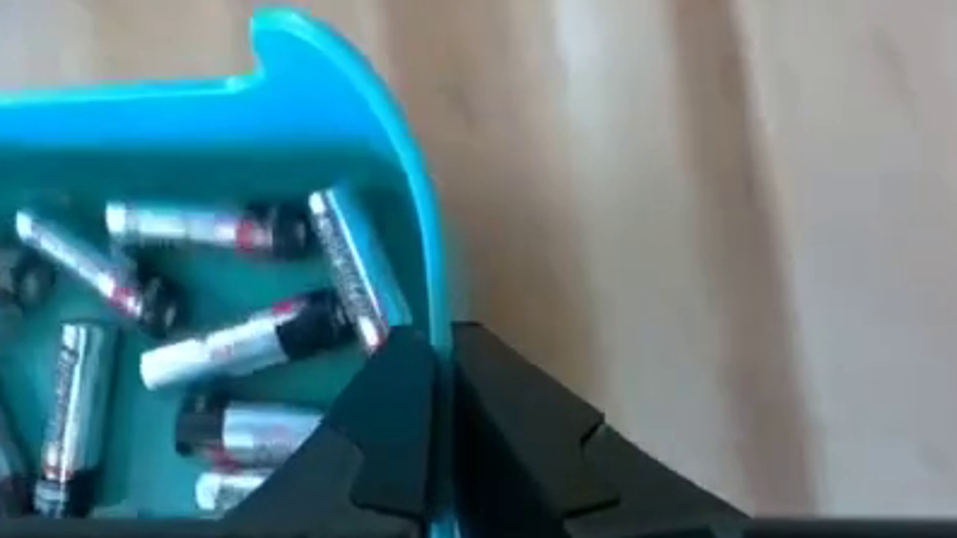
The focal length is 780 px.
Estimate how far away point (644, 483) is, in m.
0.063
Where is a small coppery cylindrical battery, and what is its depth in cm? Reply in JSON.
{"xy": [136, 290], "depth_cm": 20.5}
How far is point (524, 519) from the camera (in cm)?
6.8
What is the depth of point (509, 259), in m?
0.194
